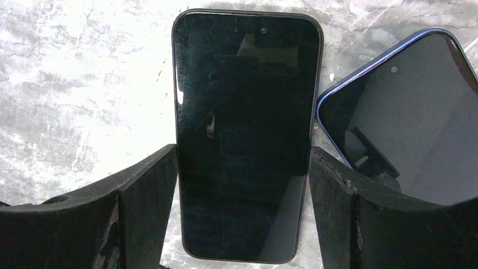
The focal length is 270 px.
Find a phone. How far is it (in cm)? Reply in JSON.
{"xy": [248, 53], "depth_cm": 12.7}
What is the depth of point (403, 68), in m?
0.128
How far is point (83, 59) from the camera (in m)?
0.150
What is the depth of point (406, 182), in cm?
14.6
